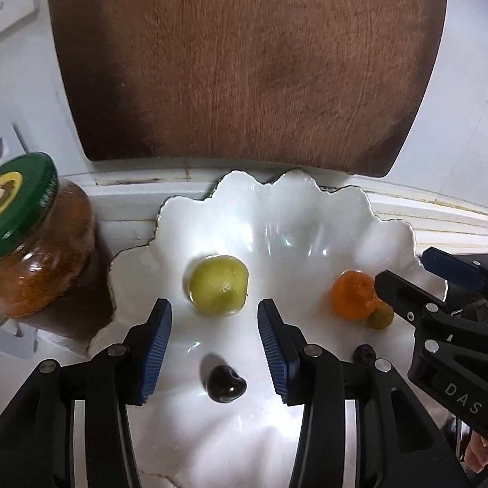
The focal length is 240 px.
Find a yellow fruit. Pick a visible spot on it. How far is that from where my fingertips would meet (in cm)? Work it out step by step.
Where the fingertips would meet: at (213, 306), depth ≈ 13.1 cm
Yellow fruit: at (218, 284), depth ≈ 16.9 cm
Ahead = object depth − fingertip depth = 16.9 − 13.1 = 3.8 cm
Right of the fingertips ≈ 0.3 cm
Down from the fingertips ≈ -0.6 cm
Total distance = √(ahead² + right² + down²) = √(3.8² + 0.3² + (-0.6)²) = 3.9 cm
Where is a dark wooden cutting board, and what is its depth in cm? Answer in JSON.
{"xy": [303, 70], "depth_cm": 11.6}
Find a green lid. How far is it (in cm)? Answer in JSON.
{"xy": [12, 200], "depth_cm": 9.0}
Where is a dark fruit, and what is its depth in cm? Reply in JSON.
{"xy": [224, 385], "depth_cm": 14.6}
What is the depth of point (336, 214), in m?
0.21
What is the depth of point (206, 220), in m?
0.20
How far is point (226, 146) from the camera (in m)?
0.17
